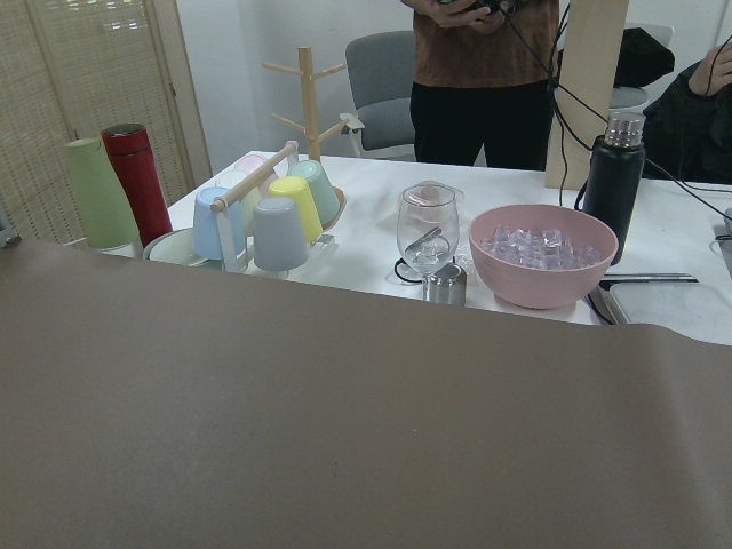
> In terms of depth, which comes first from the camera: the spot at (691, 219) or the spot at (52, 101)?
the spot at (691, 219)
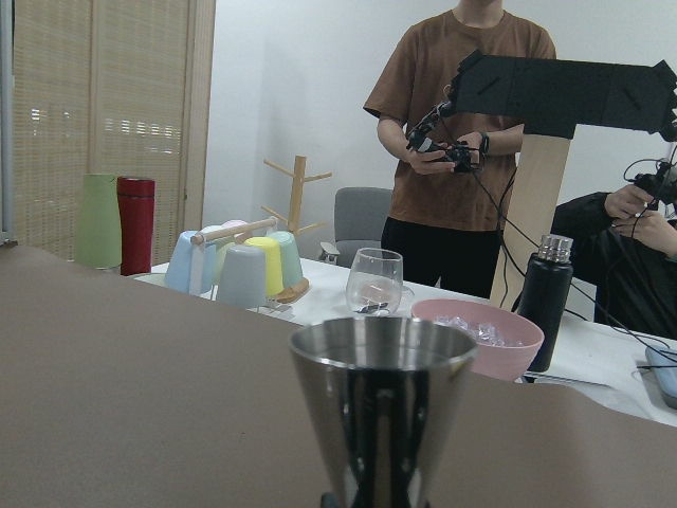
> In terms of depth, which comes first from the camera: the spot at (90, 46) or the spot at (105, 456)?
the spot at (105, 456)
